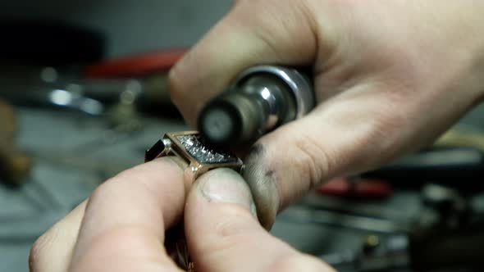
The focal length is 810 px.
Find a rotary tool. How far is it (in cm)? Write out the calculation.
Pixel: (256, 105)
Edges: (199, 131), (310, 79)
Apparent size = √((310 − 199)² + (131 − 79)²) = 123 px
Physical size ≈ 3.9 cm
Distance from the camera = focal length × physical size ÷ apparent size = 810 × 3.9 ÷ 123 = 25.7 cm
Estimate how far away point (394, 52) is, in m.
0.274
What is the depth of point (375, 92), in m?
0.279
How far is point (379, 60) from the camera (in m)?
0.276
